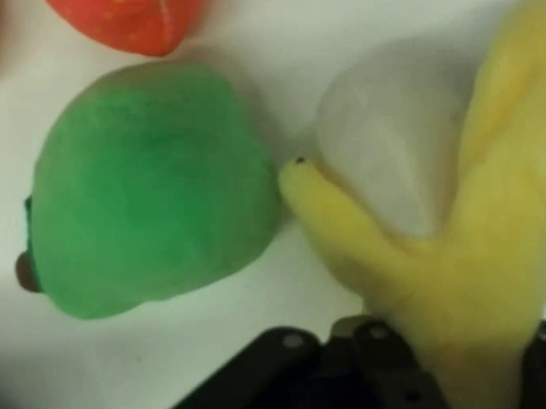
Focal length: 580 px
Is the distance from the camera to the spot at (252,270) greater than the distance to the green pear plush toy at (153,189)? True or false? true
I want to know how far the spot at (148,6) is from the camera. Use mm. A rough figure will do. approx. 151 mm
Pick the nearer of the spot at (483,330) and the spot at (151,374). the spot at (483,330)
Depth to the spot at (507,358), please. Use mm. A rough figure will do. approx. 125 mm
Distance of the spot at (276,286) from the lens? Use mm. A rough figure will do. approx. 193 mm
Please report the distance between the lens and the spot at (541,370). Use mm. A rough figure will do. approx. 108 mm
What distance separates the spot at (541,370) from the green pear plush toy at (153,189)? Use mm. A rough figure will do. approx. 91 mm
